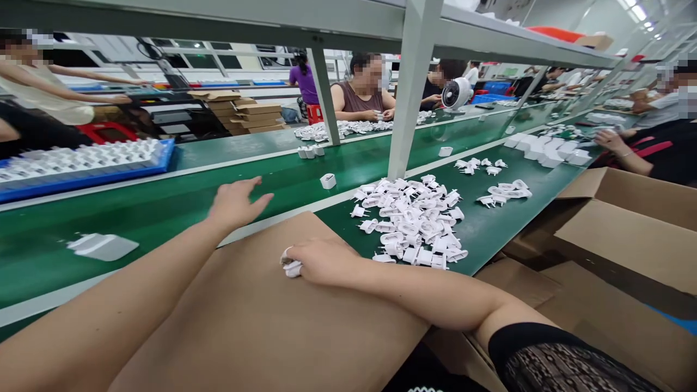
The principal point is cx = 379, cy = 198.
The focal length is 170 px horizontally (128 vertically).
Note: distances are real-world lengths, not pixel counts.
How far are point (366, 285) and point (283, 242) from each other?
0.711 ft

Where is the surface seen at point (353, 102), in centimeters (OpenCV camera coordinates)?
(-16.8, -81.7, 108.7)

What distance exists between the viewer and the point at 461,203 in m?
0.48

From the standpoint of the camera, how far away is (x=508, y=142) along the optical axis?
0.83m

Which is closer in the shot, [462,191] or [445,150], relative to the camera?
[462,191]

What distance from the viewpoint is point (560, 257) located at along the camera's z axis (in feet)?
2.36

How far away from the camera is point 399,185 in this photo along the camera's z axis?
0.50m

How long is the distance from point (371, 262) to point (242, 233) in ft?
1.00

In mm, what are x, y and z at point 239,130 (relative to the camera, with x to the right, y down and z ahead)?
(-1862, -1211, 2253)

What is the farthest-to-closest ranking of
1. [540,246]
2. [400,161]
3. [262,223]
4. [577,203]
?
[540,246] > [577,203] > [400,161] > [262,223]

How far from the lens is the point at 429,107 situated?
5.398ft

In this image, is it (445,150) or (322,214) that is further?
(445,150)

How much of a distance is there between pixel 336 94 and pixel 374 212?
1076mm

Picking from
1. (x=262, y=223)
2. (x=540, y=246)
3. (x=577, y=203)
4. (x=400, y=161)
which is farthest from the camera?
(x=540, y=246)

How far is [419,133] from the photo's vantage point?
172.6cm

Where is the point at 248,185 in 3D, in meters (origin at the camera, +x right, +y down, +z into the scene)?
(-0.269, -0.036, 0.347)

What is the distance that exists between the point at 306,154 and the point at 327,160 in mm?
91

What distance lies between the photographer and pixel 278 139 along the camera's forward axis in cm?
83.7

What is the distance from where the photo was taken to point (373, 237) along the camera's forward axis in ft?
1.24

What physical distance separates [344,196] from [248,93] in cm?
318.5

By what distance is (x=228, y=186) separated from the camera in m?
0.34

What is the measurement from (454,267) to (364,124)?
100.8cm
